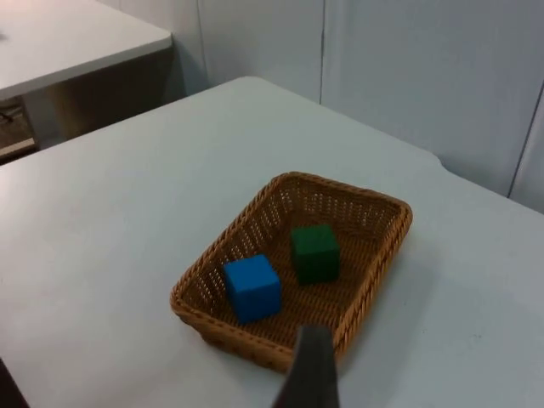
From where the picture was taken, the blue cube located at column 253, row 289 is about 55.8 centimeters away.
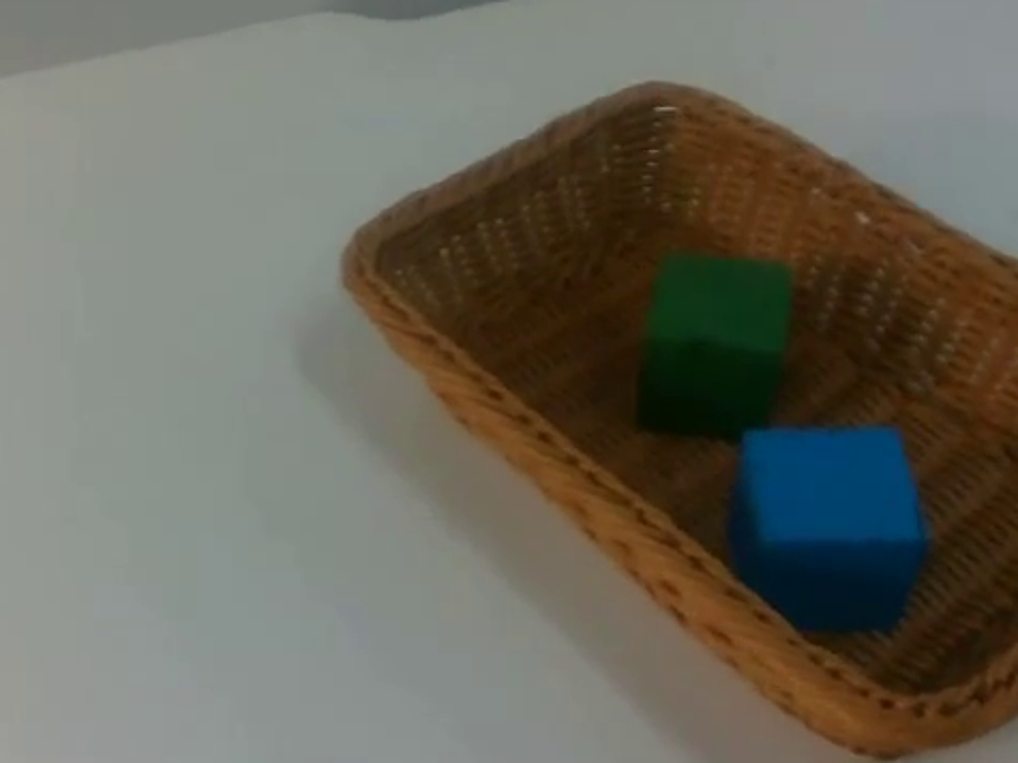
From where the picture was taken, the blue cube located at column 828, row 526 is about 41.7 centimeters away.
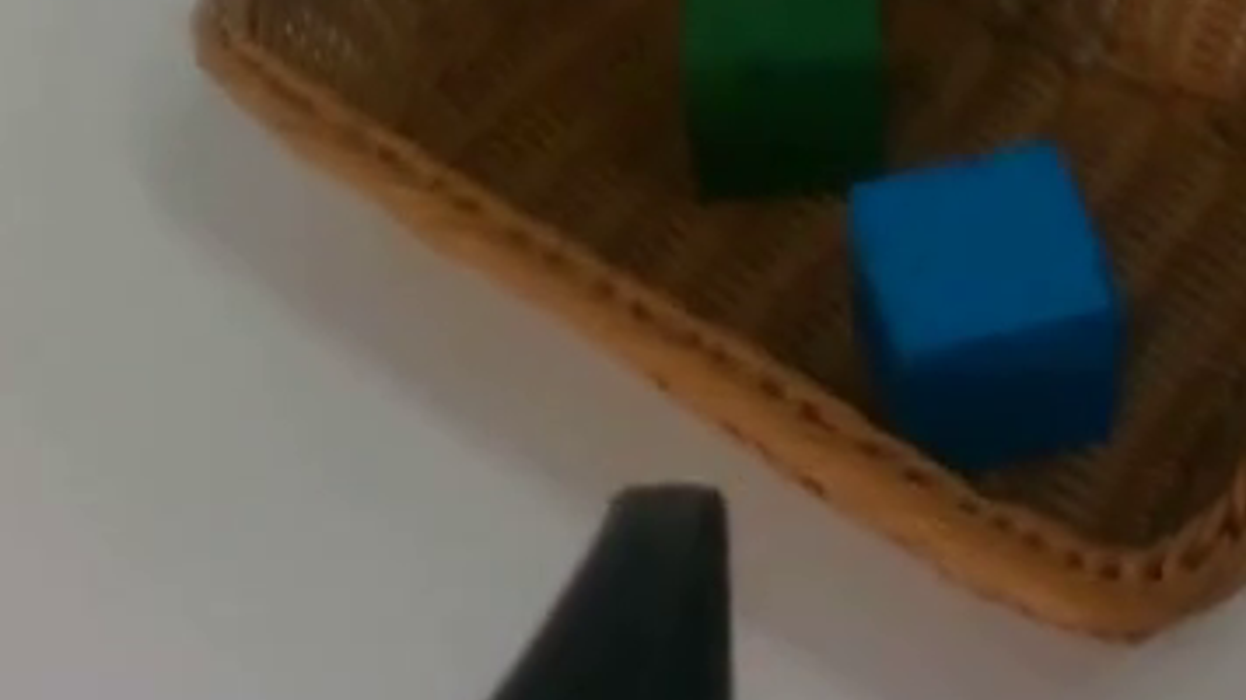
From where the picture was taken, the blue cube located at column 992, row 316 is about 45.6 centimeters away.
